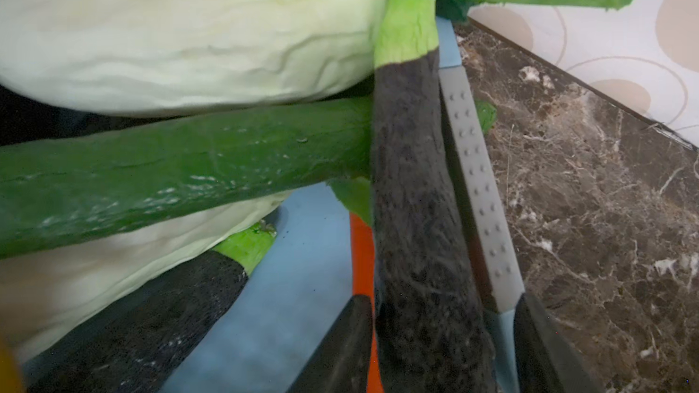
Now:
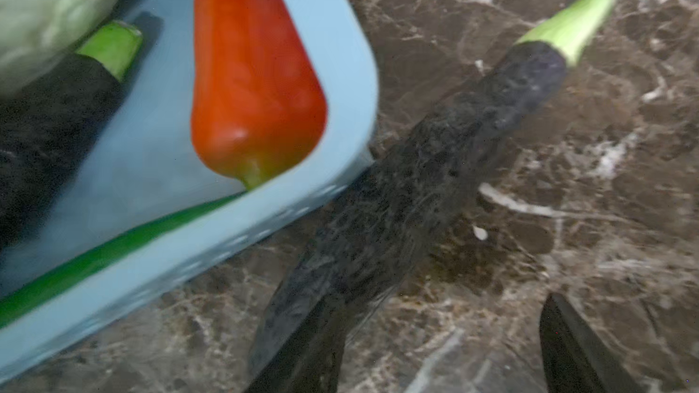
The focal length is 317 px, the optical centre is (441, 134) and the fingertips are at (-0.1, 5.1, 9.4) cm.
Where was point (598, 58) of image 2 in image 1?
[616, 314]
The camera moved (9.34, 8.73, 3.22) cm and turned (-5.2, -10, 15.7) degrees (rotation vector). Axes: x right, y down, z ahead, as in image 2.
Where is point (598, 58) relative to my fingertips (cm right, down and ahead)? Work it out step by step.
Match in image 1: (616, 314)
Lens distortion: small, but non-square pixels can throw off triangulation
Depth by eye: about 15.6 cm
Right of the camera: about 7.7 cm
Down from the camera: about -3.5 cm
From the fingertips = (right, down, depth) - fingertips = (7.7, -3.5, 15.6) - (-0.1, 5.1, 9.4) = (7.8, -8.6, 6.2) cm
Is that point where the fingertips would close? no
